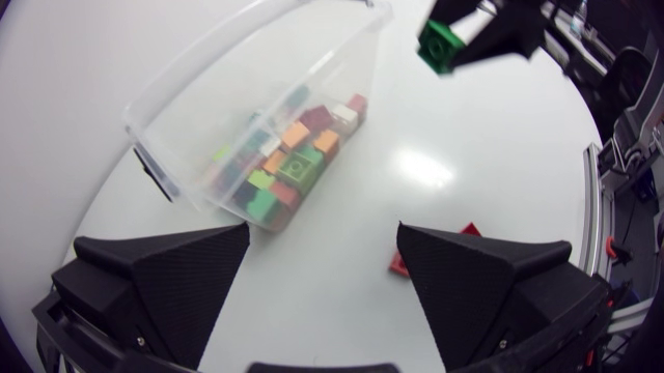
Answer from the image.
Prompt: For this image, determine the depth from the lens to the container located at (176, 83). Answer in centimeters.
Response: 22.0

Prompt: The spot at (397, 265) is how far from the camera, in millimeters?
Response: 230

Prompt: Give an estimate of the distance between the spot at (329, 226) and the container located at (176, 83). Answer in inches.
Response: 9.8

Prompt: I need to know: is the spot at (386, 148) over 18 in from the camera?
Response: no

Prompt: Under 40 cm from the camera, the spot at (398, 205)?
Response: yes

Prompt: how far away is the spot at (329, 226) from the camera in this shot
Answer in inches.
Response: 11.0

